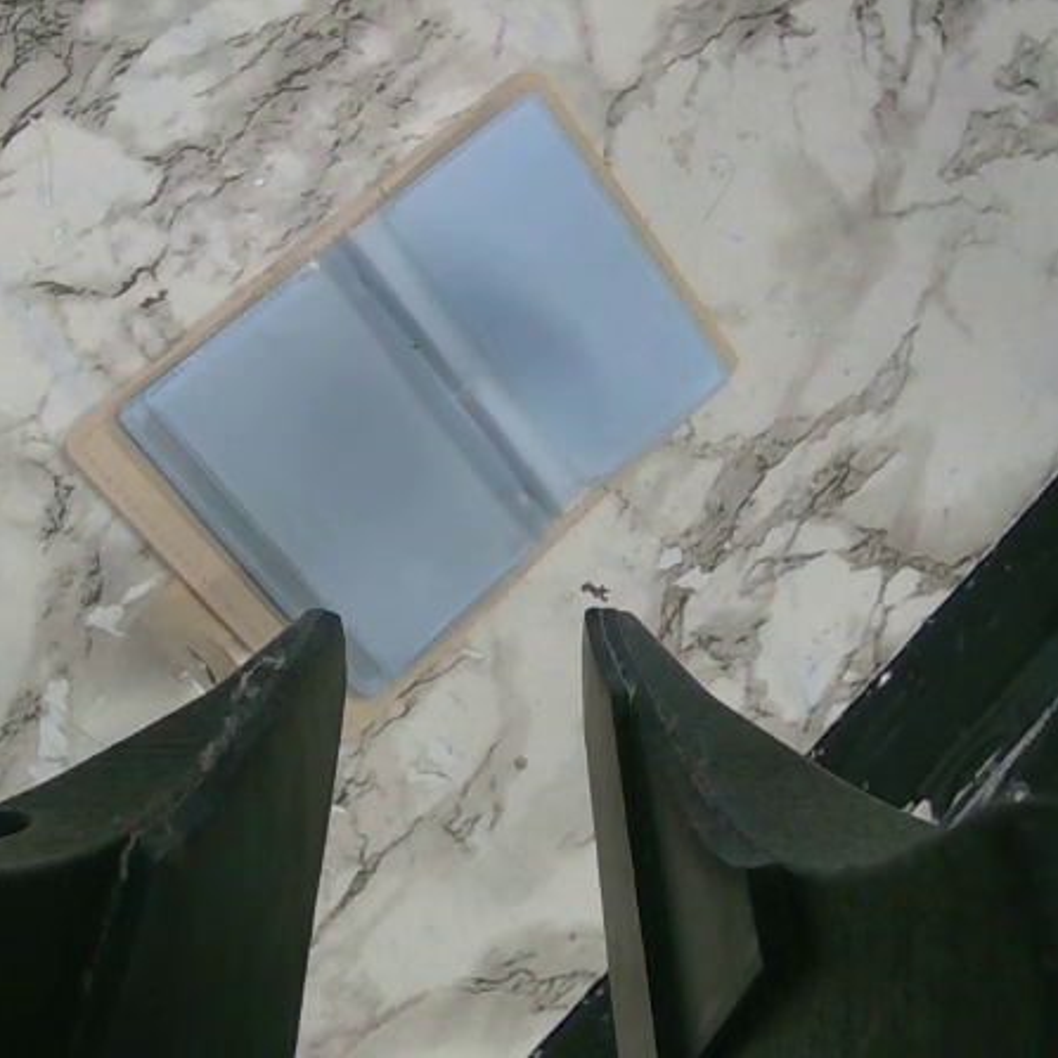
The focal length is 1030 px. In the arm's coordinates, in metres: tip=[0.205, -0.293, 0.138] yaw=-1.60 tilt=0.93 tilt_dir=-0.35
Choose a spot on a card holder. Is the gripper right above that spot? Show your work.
Card holder: at (420, 398)
Where the gripper would land: (308, 577)
Error right in the picture: about 0.028 m
Error up in the picture: about 0.045 m
Picture right, in the arm's axes = (cos(yaw), sin(yaw)) = (cos(-1.60), sin(-1.60)) = (-0.029, -1.000)
Picture up, in the arm's axes = (-sin(yaw), cos(yaw)) = (1.000, -0.029)
Move = error right * picture right + error up * picture up = 0.028 * (-0.029, -1.000) + 0.045 * (1.000, -0.029) = (0.044, -0.029) m
New position = tip + move = (0.205, -0.293) + (0.044, -0.029) = (0.249, -0.322) m
Distance to move = sqrt(0.044^2 + (-0.029)^2) = 0.053 m
Lined up (within 0.02 m)? 0.053 >= 0.02, so no
